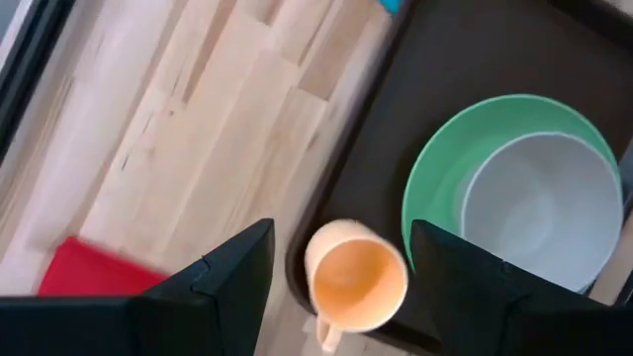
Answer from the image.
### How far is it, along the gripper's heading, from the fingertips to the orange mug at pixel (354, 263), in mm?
215 mm.

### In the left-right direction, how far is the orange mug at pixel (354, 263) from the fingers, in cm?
3.0 cm right.

